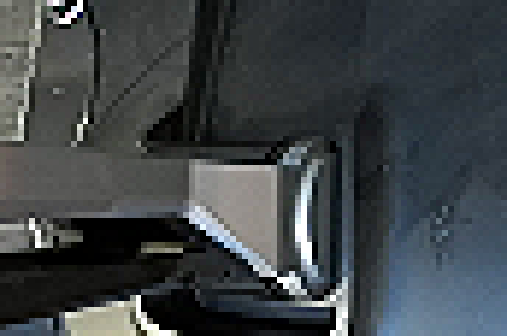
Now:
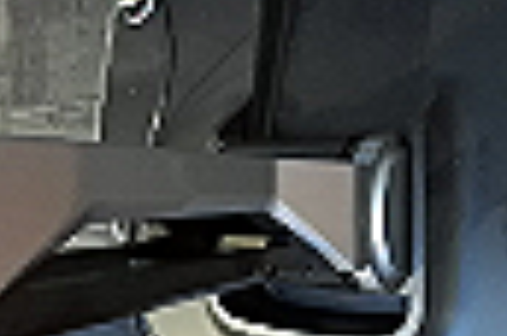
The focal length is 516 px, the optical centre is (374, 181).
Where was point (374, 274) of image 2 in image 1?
[298, 279]
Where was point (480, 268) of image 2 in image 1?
[408, 273]
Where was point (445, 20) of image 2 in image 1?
[377, 28]
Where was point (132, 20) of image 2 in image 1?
[60, 20]
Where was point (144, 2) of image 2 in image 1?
[72, 2]
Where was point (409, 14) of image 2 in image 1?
[344, 22]
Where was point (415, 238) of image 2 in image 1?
[343, 244]
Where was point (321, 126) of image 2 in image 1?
[254, 132]
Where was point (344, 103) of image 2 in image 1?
[278, 108]
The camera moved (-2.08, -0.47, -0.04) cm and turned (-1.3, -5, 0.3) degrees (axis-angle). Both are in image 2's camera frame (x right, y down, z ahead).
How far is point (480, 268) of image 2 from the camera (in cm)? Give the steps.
Match in image 1: (408, 273)
Lens distortion: small
With the camera's turn undone = (408, 273) rotated by (1.3, 5, -0.3) degrees = (454, 261)
Parallax in x = 454 - 480 = -26 px
Pixels from centre = 454 - 374 = 80 px
Depth = (focal length × move right - pixels from centre × move ahead) / parallax = (516 × (-2.08) - 80 × (-0.04)) / (-26) = (-1073.28 - (-3.2)) / (-26) = -1070.08 / (-26) = 41.2 cm
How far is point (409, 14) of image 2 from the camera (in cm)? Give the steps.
Match in image 1: (344, 22)
Lens distortion: small
With the camera's turn undone = (344, 22) rotated by (1.3, 5, -0.3) degrees = (388, 9)
Parallax in x = 388 - 409 = -21 px
Pixels from centre = 388 - 374 = 14 px
Depth = (focal length × move right - pixels from centre × move ahead) / parallax = (516 × (-2.08) - 14 × (-0.04)) / (-21) = (-1073.28 - (-0.56)) / (-21) = -1072.72 / (-21) = 51.1 cm
